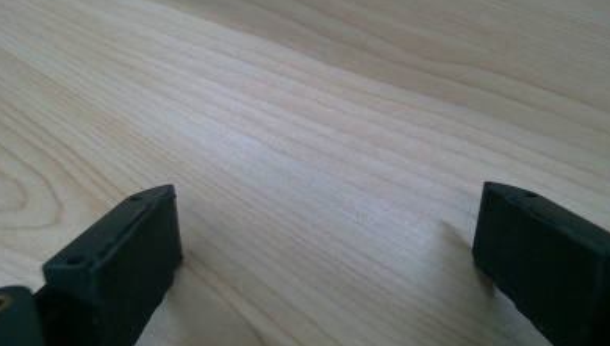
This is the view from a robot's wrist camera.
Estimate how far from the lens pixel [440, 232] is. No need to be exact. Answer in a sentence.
In this image, the depth of pixel [440, 232] is roughly 10 centimetres.
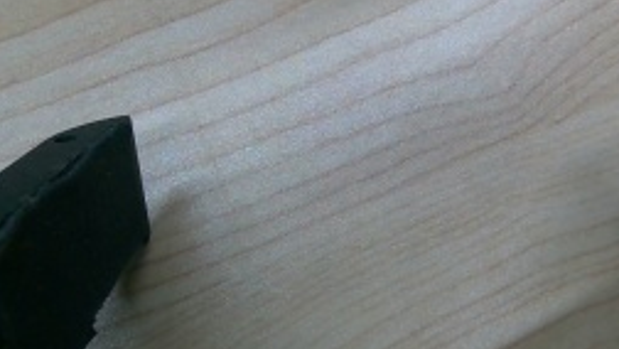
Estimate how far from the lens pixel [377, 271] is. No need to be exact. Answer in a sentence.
In this image, the depth of pixel [377, 271] is roughly 10 centimetres.
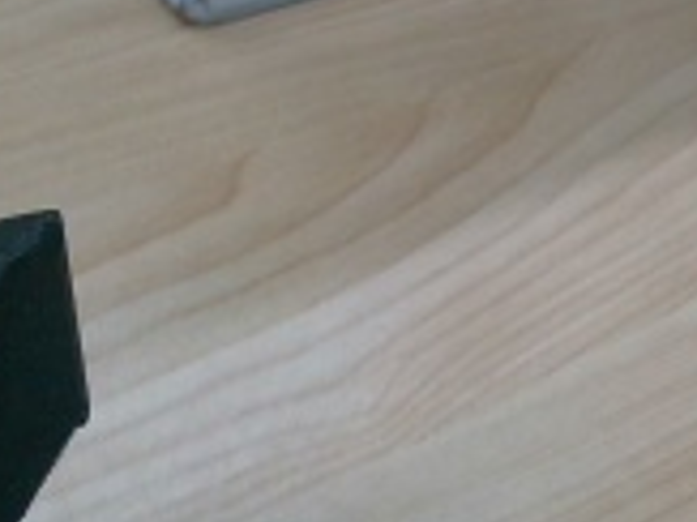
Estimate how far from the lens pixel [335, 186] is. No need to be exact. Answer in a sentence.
In this image, the depth of pixel [335, 186] is roughly 23 centimetres.
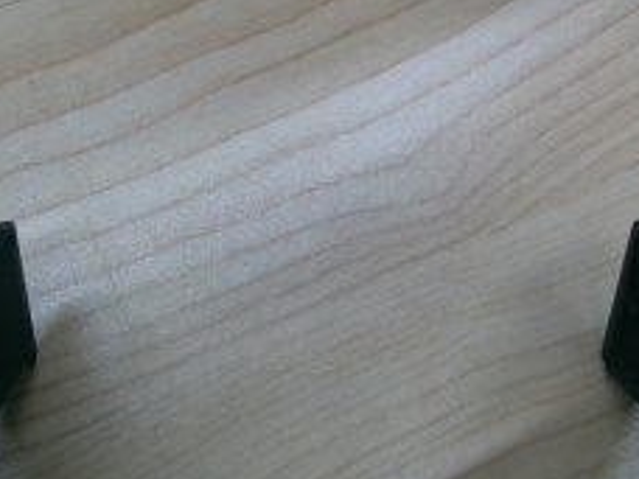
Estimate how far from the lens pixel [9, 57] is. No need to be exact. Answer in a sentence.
In this image, the depth of pixel [9, 57] is roughly 12 centimetres.
